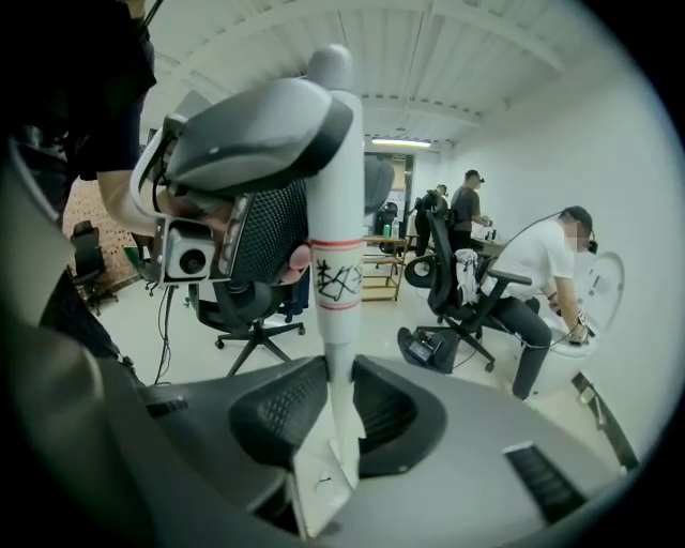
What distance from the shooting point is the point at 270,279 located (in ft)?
0.394

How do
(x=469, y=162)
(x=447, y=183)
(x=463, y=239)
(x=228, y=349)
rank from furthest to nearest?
(x=447, y=183)
(x=469, y=162)
(x=463, y=239)
(x=228, y=349)

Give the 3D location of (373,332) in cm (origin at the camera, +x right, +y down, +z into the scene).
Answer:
(25.3, 50.3, 126.7)

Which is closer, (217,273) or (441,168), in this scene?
(217,273)

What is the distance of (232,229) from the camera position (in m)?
0.102

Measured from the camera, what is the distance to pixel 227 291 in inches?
22.13

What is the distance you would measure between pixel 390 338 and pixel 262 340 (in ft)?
3.066

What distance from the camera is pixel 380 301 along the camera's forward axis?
1.719m

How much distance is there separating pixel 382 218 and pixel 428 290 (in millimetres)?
1331

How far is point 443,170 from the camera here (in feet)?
10.067

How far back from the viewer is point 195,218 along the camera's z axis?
0.083 meters

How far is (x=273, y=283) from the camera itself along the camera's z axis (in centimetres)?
12.3

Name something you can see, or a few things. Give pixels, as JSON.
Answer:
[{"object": "seated person", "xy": [539, 278]}]

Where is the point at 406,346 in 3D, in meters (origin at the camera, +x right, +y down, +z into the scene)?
(0.299, 0.351, 0.686)

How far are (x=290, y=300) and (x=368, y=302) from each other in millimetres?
1043

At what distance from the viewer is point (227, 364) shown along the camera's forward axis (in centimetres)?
84.0

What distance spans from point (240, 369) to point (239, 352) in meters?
0.159

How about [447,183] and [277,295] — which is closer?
[277,295]
